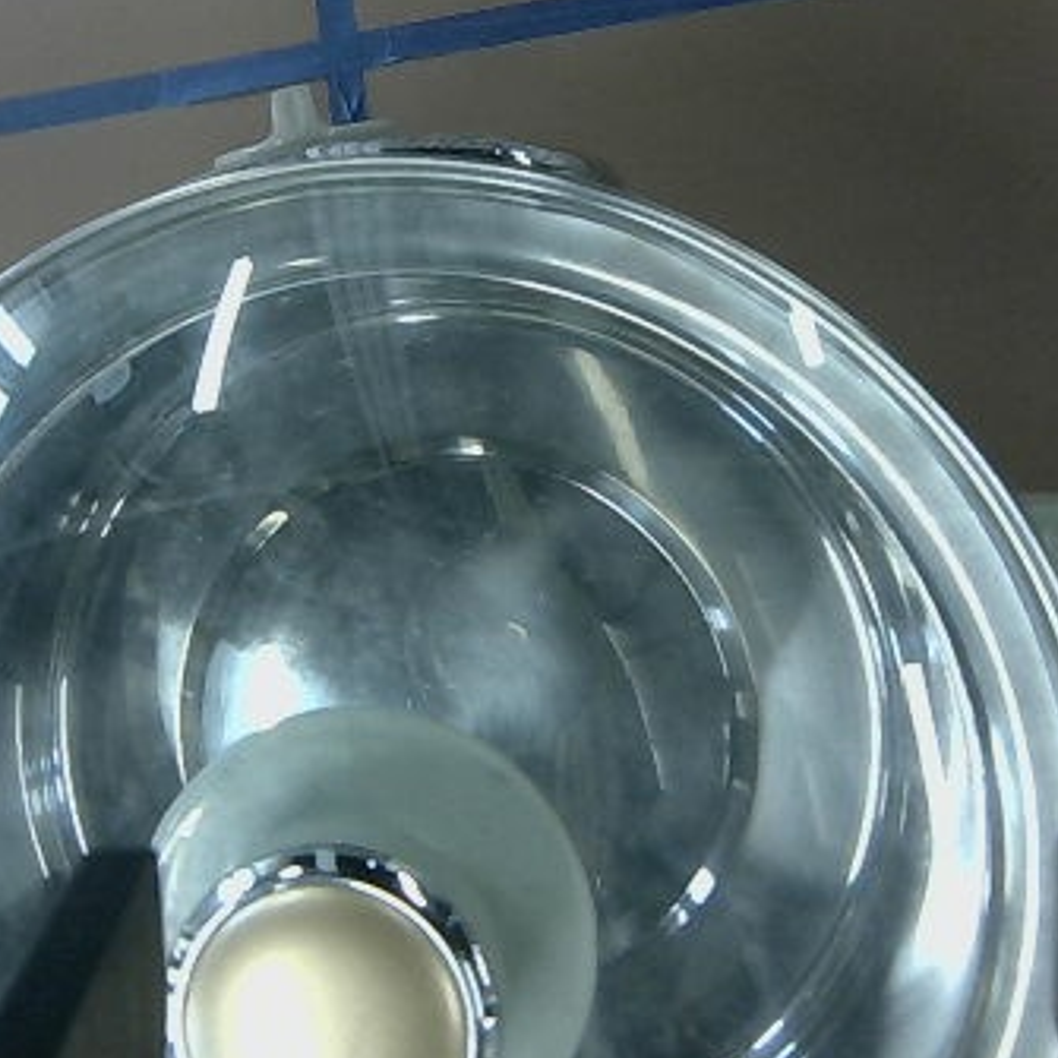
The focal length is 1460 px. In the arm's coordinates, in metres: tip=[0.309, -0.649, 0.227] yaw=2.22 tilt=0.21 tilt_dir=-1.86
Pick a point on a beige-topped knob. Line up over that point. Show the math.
Beige-topped knob: at (323, 990)
Spot straight below the gripper: (640, 639)
Gap right in the picture: about -0.038 m
Gap up in the picture: about -0.023 m
Picture right, in the arm's axes = (cos(yaw), sin(yaw)) = (cos(2.22), sin(2.22)) = (-0.605, 0.797)
Picture up, in the arm's axes = (-sin(yaw), cos(yaw)) = (-0.797, -0.605)
Move = gap right * picture right + gap up * picture up = -0.038 * (-0.605, 0.797) + (-0.023) * (-0.797, -0.605) = (0.041, -0.016) m
New position = tip + move = (0.309, -0.649) + (0.041, -0.016) = (0.350, -0.665) m
Distance to move = sqrt(0.041^2 + (-0.016)^2) = 0.044 m
Lined up already (within 0.02 m)? 0.044 >= 0.02, so no
